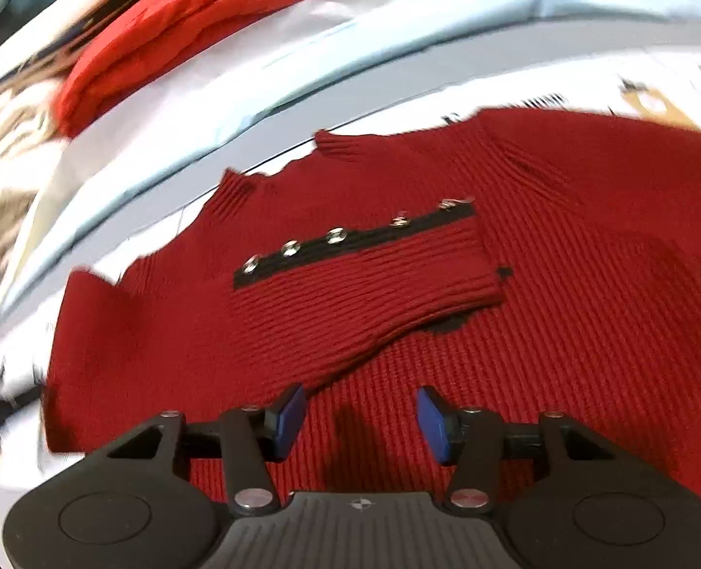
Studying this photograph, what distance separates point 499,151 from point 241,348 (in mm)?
235

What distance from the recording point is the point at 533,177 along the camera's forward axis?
225 mm

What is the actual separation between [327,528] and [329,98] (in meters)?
0.43

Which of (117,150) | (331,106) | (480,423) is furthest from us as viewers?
(117,150)

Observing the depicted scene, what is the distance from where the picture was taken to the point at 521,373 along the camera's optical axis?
0.538ft

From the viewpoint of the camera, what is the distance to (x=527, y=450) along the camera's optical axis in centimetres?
7.8

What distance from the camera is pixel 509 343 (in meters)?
0.17

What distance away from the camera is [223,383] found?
228 mm

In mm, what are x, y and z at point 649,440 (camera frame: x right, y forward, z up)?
(141, 117, -71)

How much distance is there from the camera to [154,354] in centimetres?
26.5

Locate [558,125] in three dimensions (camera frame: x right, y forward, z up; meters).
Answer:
(0.154, 0.225, 0.122)

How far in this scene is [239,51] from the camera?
50.7 centimetres

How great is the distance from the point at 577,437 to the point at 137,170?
624 millimetres

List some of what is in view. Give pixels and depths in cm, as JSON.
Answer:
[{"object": "dark red ribbed sweater", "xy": [537, 282], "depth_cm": 18.5}, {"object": "collar", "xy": [339, 146], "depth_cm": 31.0}]

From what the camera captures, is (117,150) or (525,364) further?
(117,150)

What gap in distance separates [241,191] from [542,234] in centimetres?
26.8

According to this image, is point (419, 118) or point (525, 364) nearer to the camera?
point (525, 364)

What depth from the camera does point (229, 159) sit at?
405 mm
